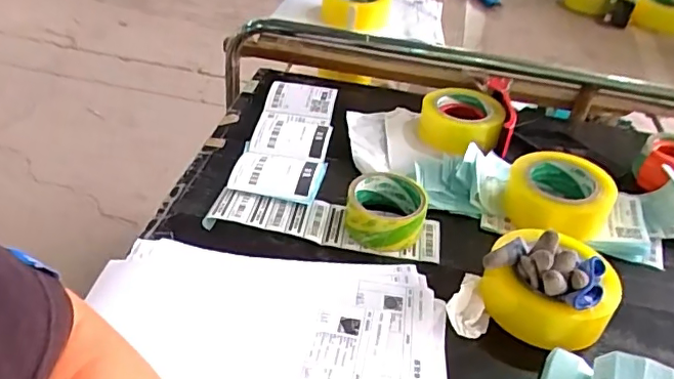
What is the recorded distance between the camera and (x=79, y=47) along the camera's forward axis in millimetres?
2568

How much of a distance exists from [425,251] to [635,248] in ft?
0.80

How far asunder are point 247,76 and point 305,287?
0.56 meters

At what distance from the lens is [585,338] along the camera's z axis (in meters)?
0.54

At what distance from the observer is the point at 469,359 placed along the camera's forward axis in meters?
0.53

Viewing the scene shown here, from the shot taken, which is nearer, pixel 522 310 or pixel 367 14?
pixel 522 310

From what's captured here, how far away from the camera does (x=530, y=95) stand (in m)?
0.96

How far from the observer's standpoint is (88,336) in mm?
312

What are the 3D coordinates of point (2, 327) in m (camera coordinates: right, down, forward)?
(-0.145, 0.060, 0.249)

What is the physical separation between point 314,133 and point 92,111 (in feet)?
5.21

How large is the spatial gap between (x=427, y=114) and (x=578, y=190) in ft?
0.78

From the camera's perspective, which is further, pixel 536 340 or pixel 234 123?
pixel 234 123

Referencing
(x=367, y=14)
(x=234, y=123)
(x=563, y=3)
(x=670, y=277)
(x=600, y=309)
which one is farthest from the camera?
(x=563, y=3)

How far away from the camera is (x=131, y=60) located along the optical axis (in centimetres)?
251.2

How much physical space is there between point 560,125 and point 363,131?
34.8 cm

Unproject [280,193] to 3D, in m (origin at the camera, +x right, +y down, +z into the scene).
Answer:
(-0.067, 0.004, 0.675)

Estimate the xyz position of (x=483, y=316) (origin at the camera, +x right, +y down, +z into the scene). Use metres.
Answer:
(0.144, 0.124, 0.560)

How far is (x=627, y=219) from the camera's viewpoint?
0.70 metres

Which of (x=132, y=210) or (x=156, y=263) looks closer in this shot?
(x=156, y=263)

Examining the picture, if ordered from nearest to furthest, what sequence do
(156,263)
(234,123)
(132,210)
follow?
(156,263), (234,123), (132,210)

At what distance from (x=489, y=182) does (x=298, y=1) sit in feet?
2.17

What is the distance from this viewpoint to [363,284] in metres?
0.58

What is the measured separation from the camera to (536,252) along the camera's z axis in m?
0.55
